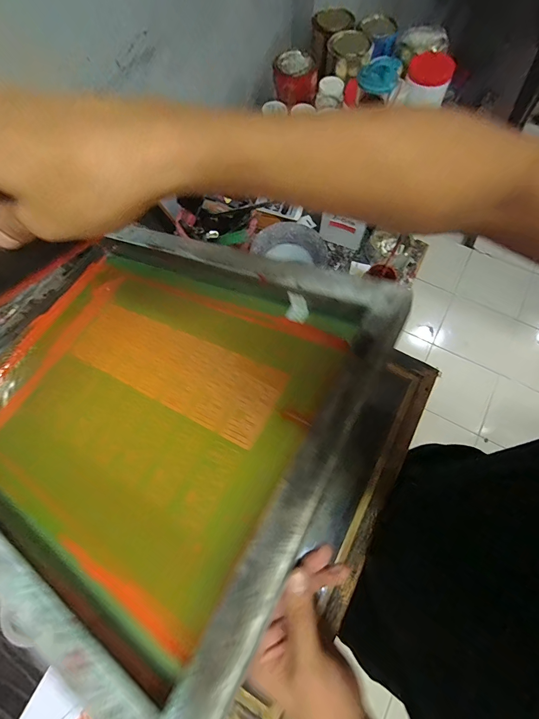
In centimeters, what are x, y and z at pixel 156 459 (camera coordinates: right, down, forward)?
(-11.9, 10.5, 34.7)

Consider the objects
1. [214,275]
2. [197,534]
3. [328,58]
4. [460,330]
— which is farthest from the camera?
[460,330]

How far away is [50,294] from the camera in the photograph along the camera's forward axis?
493 mm

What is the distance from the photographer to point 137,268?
0.504m

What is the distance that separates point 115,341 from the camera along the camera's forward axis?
0.445 meters

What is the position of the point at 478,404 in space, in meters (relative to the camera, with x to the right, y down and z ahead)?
(0.932, 0.200, 1.477)

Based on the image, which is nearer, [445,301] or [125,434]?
[125,434]

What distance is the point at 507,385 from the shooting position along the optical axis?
4.699ft

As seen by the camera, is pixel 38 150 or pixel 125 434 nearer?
pixel 38 150

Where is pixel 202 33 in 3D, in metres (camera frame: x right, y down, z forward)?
(-0.149, -0.728, 0.737)

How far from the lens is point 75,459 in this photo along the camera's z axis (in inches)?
14.75

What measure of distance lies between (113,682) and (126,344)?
331mm

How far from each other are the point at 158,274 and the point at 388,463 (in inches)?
16.72

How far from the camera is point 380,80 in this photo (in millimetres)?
597

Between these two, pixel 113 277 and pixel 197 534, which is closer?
pixel 197 534

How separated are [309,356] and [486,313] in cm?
150.7

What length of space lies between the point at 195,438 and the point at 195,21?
0.909 meters

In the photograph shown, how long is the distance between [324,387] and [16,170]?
268mm

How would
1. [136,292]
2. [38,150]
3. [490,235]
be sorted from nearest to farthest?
1. [38,150]
2. [490,235]
3. [136,292]

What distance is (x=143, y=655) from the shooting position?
260 mm

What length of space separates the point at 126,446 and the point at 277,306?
0.780 feet

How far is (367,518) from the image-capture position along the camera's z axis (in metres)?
0.428

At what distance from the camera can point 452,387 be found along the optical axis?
4.939ft
